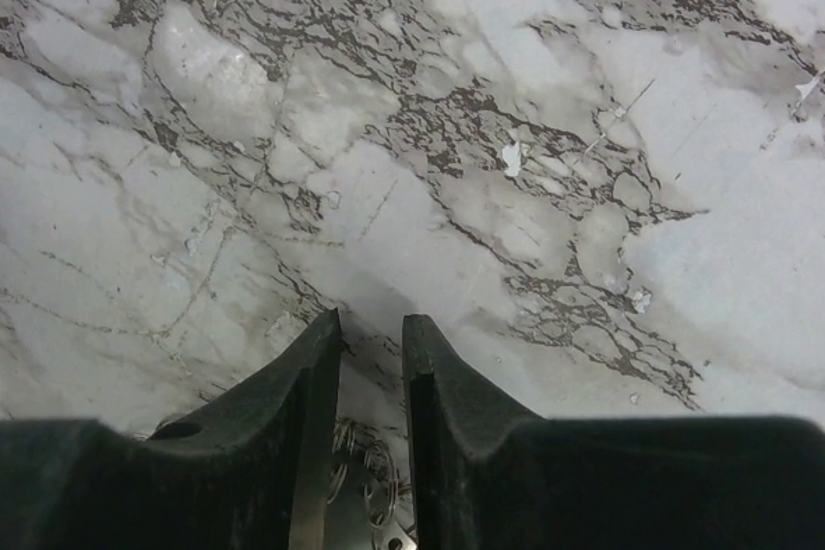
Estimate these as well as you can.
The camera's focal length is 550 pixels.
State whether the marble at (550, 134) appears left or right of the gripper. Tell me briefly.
To line up with the marble at (550, 134), the gripper must shift right.
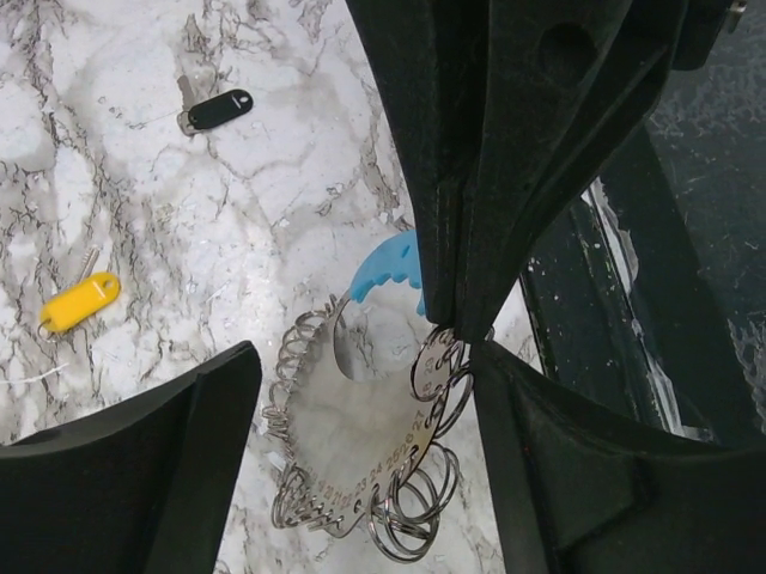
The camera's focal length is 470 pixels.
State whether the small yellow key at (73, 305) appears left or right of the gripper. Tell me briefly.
To line up with the small yellow key at (73, 305), the gripper must shift left.
